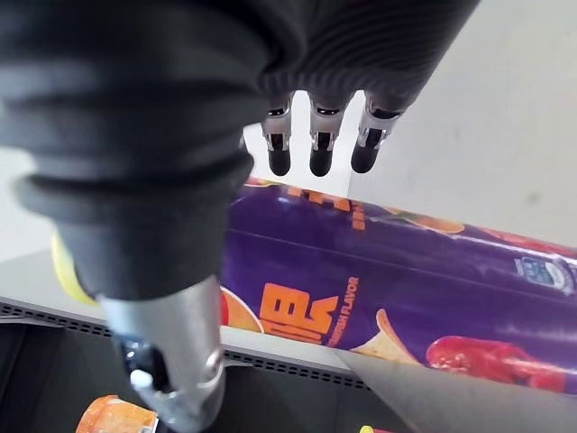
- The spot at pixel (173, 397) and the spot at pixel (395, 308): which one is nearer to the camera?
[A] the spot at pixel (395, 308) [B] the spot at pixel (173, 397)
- [B]
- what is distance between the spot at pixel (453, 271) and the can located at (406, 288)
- 1.8 centimeters
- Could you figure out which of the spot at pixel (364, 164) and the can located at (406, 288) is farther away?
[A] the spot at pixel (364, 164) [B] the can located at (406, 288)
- [A]
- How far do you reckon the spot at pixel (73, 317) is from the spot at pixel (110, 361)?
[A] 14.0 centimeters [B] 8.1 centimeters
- [A]
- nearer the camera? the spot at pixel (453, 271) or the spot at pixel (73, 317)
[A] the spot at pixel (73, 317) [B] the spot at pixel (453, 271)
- [B]
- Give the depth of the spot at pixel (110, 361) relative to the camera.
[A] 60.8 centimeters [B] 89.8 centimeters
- [A]
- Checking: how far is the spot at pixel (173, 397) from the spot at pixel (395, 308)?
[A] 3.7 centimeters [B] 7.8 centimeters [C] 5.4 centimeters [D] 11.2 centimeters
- [B]
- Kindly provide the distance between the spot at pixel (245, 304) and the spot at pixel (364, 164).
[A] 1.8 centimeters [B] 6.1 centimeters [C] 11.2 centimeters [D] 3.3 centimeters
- [C]
